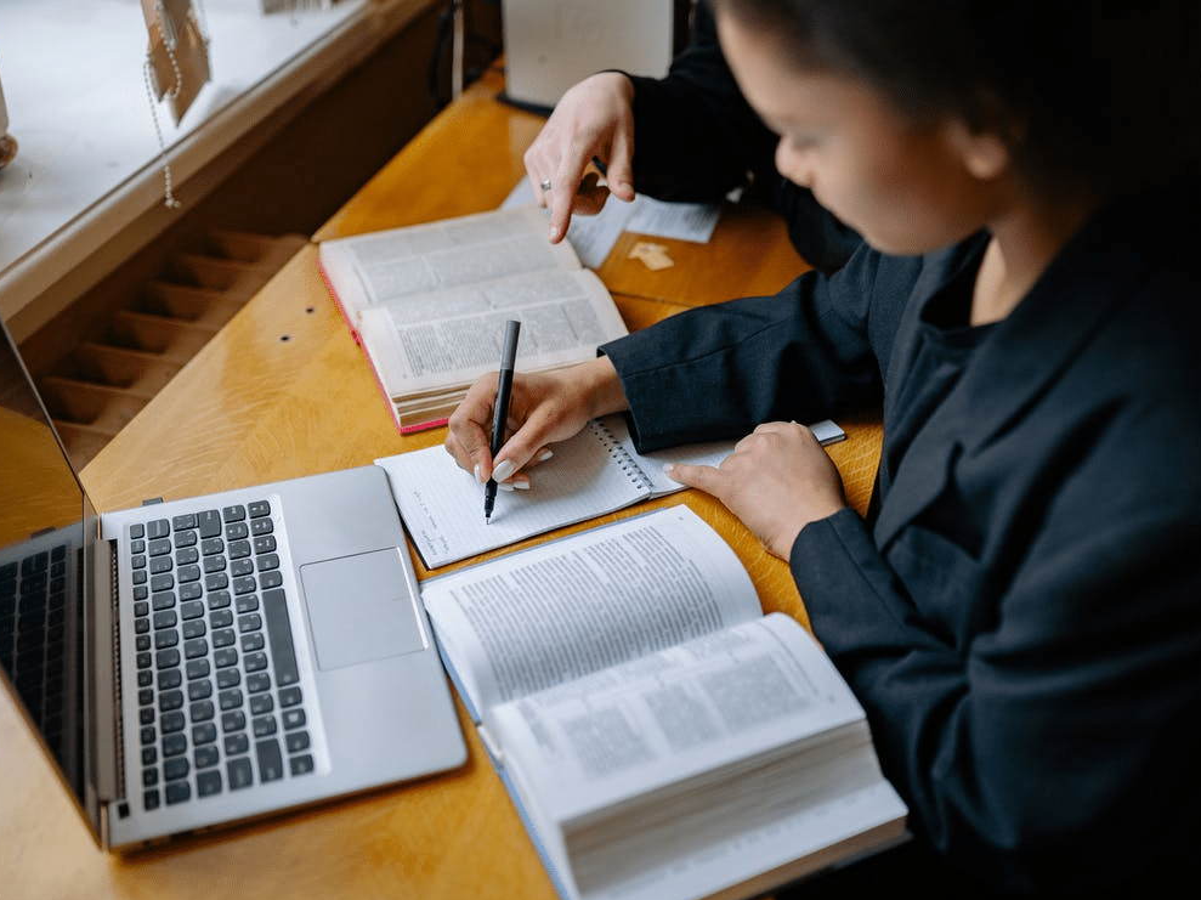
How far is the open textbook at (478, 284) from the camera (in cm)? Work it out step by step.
Endpoints: (360, 344), (574, 251)
True size ≈ 24.6 cm
Size in pixels = sqrt((574 - 360)^2 + (344 - 251)^2) = 233 px
Focal length ≈ 1110 px
Distance from the camera = focal length * true size / size in pixels = 1110 * 24.6 / 233 = 117.2 cm
